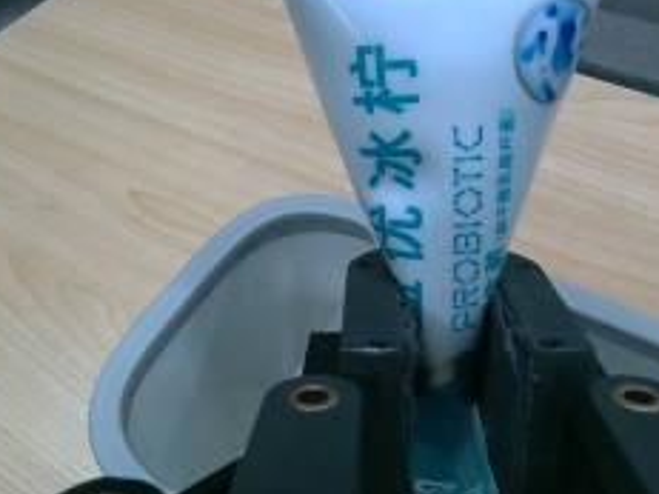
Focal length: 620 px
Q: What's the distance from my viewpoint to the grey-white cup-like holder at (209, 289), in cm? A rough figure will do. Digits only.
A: 14
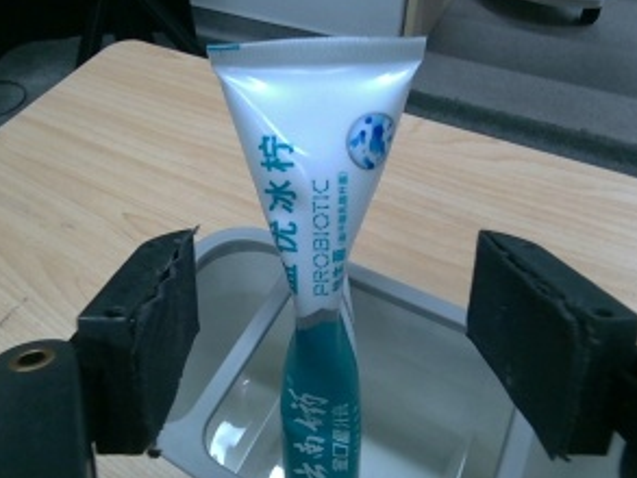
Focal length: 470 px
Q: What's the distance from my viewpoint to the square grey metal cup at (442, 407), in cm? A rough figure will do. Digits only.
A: 19
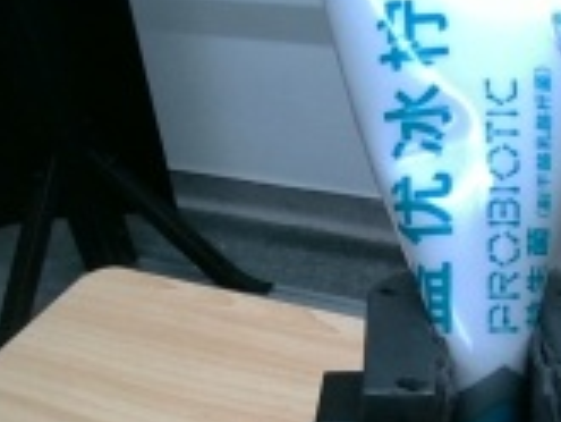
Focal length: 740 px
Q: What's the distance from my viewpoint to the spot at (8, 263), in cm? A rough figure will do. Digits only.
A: 174
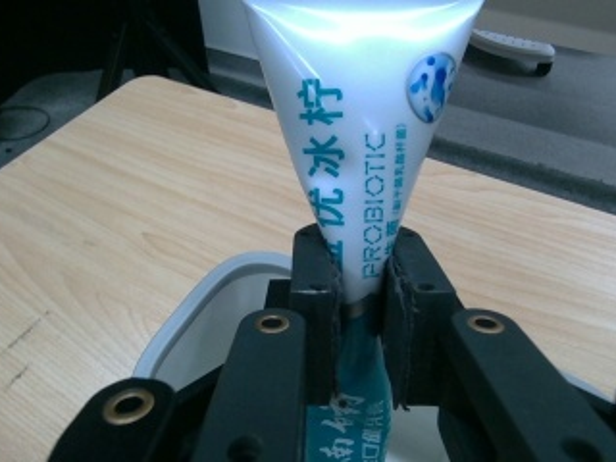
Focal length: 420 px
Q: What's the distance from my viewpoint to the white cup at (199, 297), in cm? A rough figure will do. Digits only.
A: 15
